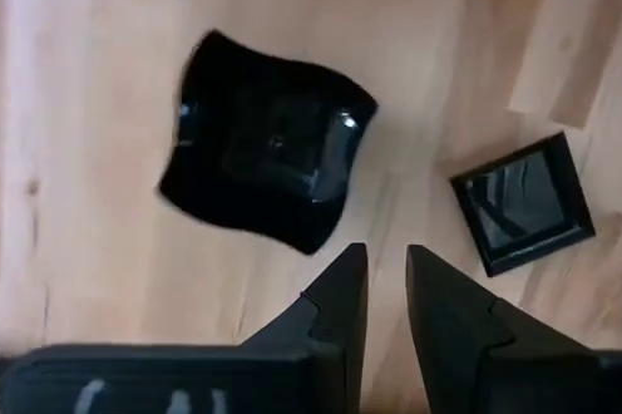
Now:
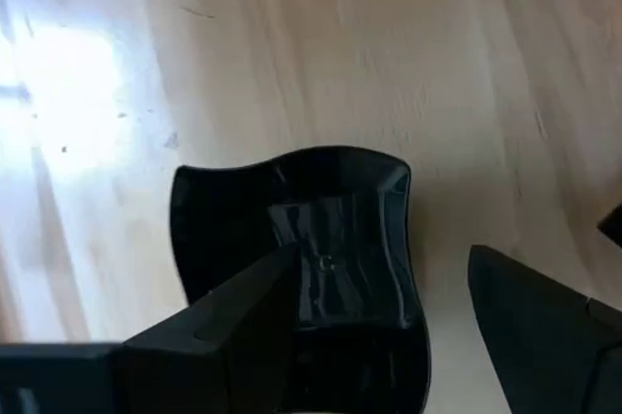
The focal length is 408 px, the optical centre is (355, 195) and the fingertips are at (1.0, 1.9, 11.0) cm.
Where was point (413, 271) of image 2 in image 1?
[350, 172]
